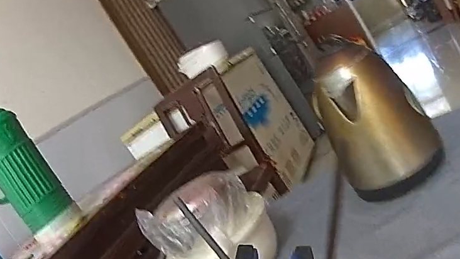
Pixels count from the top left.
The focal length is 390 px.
Suppose a gust pushed the green jug rightward in the camera's view. Would that bring it nearer to the bronze kettle side to side?
Answer: yes
Which way should the wrist shift in the image, left or right, to go from hovering above the green jug to hovering above the bronze kettle?
Answer: right
